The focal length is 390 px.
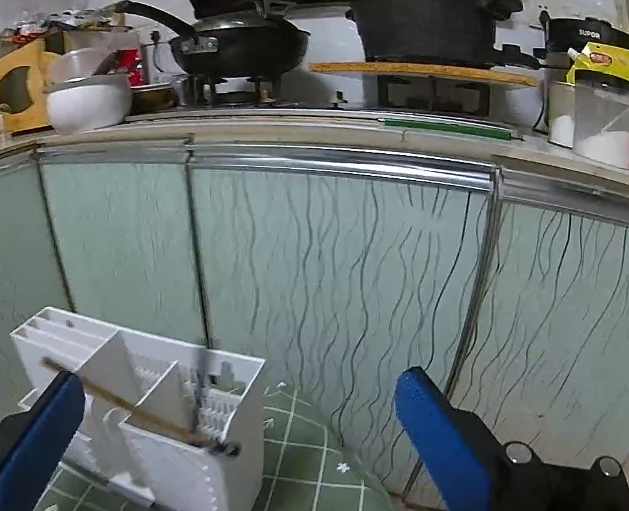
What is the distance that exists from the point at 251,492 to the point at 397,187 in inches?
15.21

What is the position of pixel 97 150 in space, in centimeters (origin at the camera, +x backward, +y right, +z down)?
(-62.7, -40.1, -20.7)

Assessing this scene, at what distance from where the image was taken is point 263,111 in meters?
0.599

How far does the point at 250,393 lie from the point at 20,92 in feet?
3.869

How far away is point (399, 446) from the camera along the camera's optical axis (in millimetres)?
642

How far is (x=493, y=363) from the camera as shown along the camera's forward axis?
0.502m

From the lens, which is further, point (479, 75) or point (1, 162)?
point (1, 162)

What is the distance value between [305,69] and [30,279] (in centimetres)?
92.4

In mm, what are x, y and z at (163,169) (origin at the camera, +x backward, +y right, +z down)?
(-592, -246, -146)

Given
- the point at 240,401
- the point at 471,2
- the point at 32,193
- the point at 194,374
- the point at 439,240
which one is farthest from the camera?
the point at 32,193

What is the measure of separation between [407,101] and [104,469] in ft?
2.589

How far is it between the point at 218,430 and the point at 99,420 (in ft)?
0.362

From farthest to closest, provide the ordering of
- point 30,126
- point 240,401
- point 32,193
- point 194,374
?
point 30,126 > point 32,193 > point 194,374 > point 240,401

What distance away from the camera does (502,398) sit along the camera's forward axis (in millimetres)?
515

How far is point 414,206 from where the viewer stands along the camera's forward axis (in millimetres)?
479

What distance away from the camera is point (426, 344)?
21.49 inches

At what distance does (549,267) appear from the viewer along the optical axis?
1.398 feet

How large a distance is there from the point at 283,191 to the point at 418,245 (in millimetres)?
201

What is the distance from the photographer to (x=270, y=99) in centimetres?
81.2

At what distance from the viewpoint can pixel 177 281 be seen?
2.226ft

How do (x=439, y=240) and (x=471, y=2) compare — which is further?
(x=471, y=2)

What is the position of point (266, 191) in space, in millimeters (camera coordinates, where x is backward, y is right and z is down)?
(-546, -67, -92)

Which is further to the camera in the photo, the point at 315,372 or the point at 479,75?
the point at 315,372
